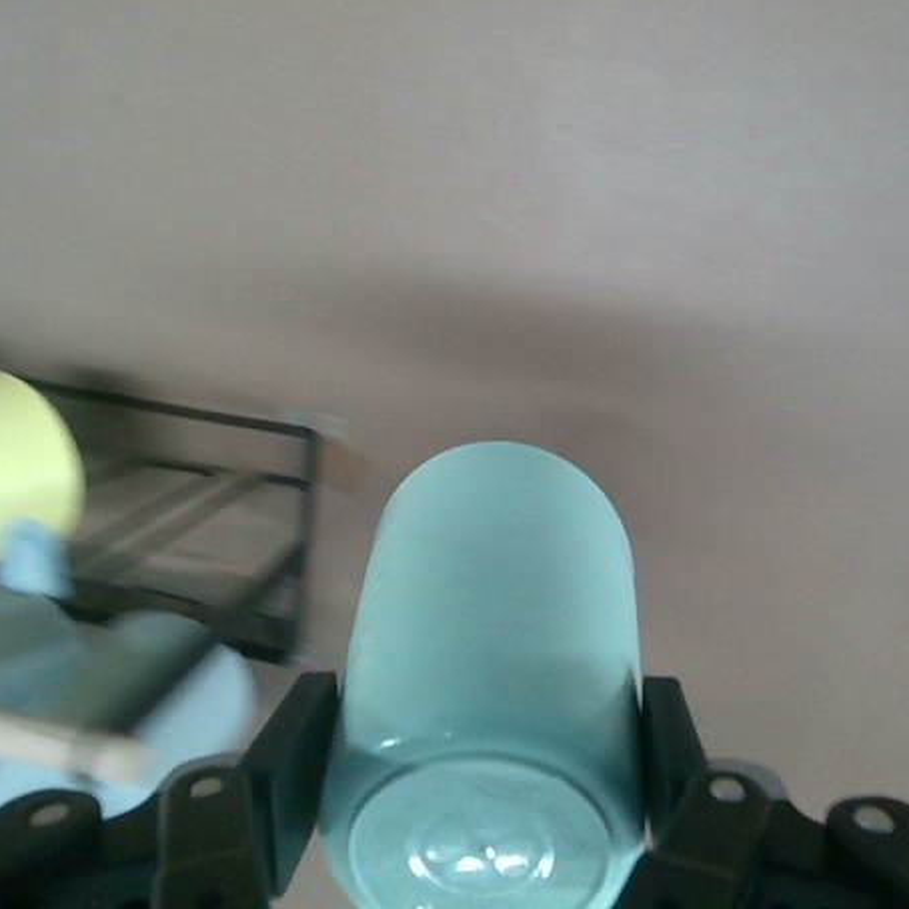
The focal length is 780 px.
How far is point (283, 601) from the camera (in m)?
0.410
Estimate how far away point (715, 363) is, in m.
0.368
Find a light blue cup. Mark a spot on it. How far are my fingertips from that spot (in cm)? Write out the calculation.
Where the fingertips would meet: at (494, 713), depth ~ 16.4 cm
Light blue cup: at (485, 749), depth ~ 12.3 cm
Forward = object depth - fingertip depth = 12.3 - 16.4 = -4.1 cm
Right of the fingertips ~ 0.1 cm
Down from the fingertips ~ -0.9 cm
Total distance = sqrt(forward**2 + right**2 + down**2) = sqrt((-4.1)**2 + 0.1**2 + (-0.9)**2) = 4.2 cm
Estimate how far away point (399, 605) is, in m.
0.157
